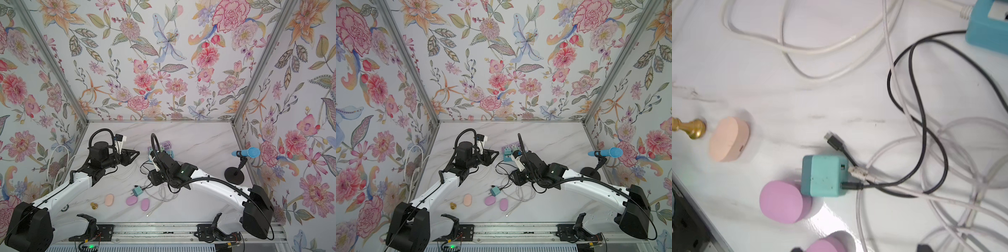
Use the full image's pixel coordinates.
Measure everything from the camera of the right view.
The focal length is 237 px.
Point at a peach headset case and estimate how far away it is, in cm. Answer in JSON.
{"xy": [728, 139], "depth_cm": 30.9}
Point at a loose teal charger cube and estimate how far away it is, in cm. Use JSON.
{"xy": [823, 176], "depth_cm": 25.1}
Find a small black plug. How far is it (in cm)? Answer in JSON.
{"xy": [834, 141], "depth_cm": 27.5}
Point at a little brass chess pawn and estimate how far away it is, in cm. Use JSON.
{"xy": [687, 127], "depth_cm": 34.2}
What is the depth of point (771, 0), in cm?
35.5
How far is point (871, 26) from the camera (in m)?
0.286
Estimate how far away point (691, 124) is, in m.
0.348
